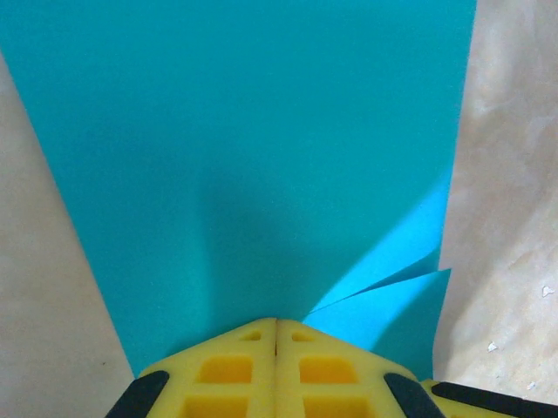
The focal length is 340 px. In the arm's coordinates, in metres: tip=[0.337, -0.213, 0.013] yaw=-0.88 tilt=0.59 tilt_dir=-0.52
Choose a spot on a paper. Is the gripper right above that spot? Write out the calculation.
Paper: pixel (253, 147)
Where the gripper would land: (274, 335)
Gap right in the picture ≈ -0.006 m
Gap up in the picture ≈ 0.051 m
Picture right, in the arm's axes = (cos(yaw), sin(yaw)) = (cos(-0.88), sin(-0.88)) = (0.637, -0.771)
Picture up, in the arm's axes = (-sin(yaw), cos(yaw)) = (0.771, 0.637)
Move = gap right × picture right + gap up × picture up = -0.006 × (0.637, -0.771) + 0.051 × (0.771, 0.637) = (0.035, 0.037) m
Goal = tip + move = (0.337, -0.213) + (0.035, 0.037) = (0.372, -0.176) m
Length of the move = √(0.035² + 0.037²) = 0.051 m
Lined up (within 0.02 m)? 0.051 ≥ 0.02, so no
